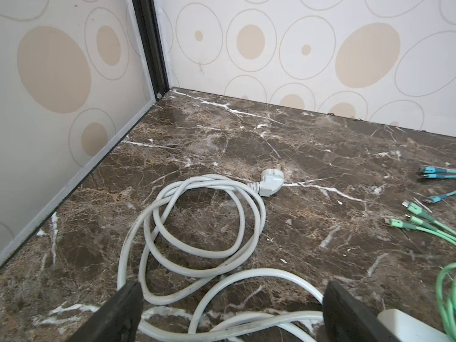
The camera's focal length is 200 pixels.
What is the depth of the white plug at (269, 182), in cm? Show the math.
Actual size ≈ 3.1 cm
Opposite edges: (261, 174), (277, 191)
Size in pixels = sqrt((277 - 261)^2 + (191 - 174)^2) = 23 px
Distance from the camera = focal length * actual size / size in pixels = 200 * 3.1 / 23 = 27.0 cm
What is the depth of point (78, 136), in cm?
34.3
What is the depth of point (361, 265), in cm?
23.1
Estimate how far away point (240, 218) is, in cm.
25.7
